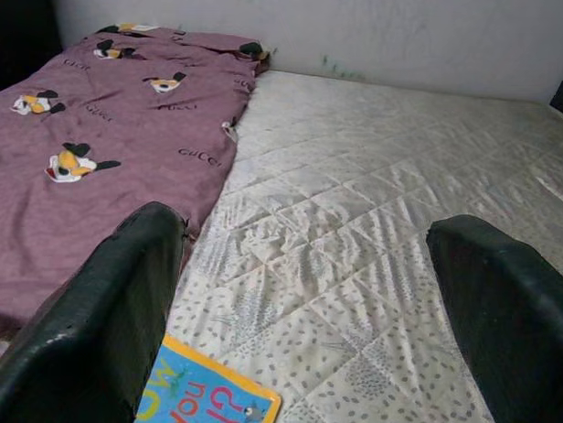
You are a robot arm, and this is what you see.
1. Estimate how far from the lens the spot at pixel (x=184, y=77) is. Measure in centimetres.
111.8 centimetres.
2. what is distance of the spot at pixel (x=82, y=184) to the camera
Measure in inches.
26.8 inches.
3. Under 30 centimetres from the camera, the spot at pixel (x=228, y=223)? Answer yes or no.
No.
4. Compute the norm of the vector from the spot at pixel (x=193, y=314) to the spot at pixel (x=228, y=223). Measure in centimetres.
20.0 centimetres.
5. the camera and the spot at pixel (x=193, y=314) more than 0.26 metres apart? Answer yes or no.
Yes.
